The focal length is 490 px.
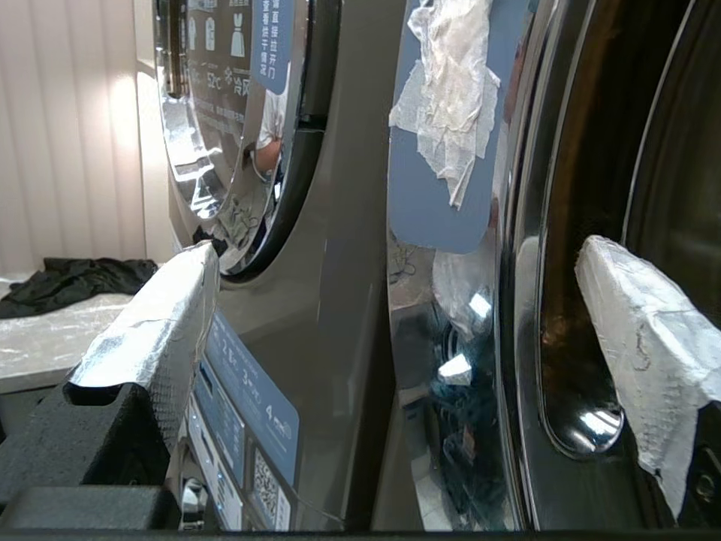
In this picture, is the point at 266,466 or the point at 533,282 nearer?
the point at 533,282

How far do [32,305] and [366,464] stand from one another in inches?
39.01

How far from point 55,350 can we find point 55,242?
1.186ft

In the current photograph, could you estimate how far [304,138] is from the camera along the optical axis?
349mm

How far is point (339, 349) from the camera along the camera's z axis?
377mm

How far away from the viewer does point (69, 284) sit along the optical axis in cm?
114.9

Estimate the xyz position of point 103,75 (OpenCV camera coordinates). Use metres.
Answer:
(-0.597, -0.452, 1.125)

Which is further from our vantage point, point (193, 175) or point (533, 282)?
point (193, 175)

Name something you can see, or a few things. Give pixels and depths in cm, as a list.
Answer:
- dark garment [68,282]: 115.1 cm

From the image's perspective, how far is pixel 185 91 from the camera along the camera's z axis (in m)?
0.614

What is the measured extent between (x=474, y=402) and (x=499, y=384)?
0.055 ft

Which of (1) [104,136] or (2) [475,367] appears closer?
(2) [475,367]

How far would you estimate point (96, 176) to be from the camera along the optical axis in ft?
3.926

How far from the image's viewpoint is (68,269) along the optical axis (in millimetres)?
1207

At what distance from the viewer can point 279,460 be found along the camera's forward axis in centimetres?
46.9

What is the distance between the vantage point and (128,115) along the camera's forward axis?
117.6 cm

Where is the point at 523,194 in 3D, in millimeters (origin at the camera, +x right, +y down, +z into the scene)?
(64, -30, 191)

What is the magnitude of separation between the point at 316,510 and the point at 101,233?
3.506ft
